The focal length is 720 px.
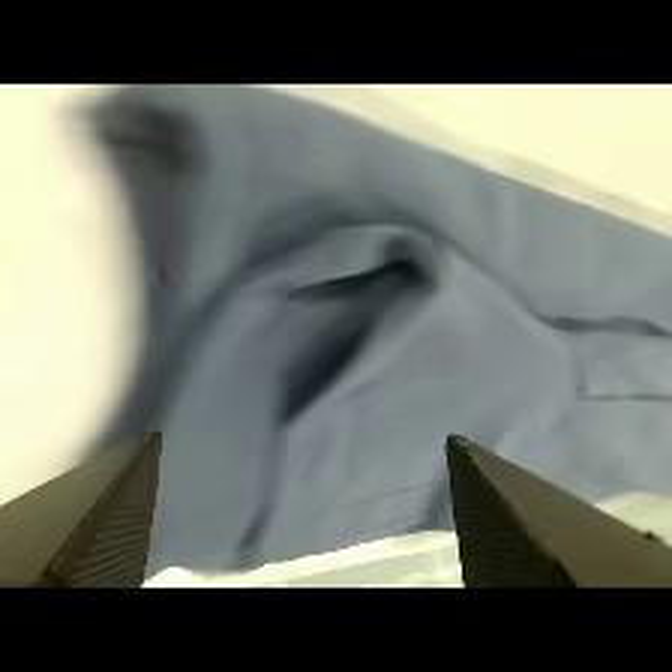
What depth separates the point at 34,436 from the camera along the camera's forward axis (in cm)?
24.2

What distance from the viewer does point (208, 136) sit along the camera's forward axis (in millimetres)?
232

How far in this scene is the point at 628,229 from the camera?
382mm

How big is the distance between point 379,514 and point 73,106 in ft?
0.782

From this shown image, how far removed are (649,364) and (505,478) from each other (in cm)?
39.0

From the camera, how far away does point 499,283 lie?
33.8 centimetres

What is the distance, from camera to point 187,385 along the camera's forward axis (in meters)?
0.263

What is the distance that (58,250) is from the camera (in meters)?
0.225

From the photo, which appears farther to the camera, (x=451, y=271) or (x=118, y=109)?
(x=451, y=271)

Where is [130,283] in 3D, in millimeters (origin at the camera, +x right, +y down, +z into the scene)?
(-61, -21, 241)

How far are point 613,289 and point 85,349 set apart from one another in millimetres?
284

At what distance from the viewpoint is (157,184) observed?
233 millimetres

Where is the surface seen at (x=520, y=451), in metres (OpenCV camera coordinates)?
(0.114, 0.057, 0.395)

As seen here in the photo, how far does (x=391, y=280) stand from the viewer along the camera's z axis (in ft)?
0.976

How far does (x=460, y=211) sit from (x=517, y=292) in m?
0.066

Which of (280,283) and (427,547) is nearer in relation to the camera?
(280,283)

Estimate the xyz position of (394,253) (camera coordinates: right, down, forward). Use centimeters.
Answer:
(3.2, -3.7, 28.2)

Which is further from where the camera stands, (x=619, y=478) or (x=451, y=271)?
(x=619, y=478)

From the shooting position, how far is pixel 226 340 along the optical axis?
0.261m

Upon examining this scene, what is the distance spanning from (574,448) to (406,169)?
0.234 m

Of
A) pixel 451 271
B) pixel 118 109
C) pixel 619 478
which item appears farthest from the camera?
pixel 619 478

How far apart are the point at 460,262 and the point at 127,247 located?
14.2 cm

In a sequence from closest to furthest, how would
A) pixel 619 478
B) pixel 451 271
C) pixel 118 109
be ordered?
pixel 118 109, pixel 451 271, pixel 619 478
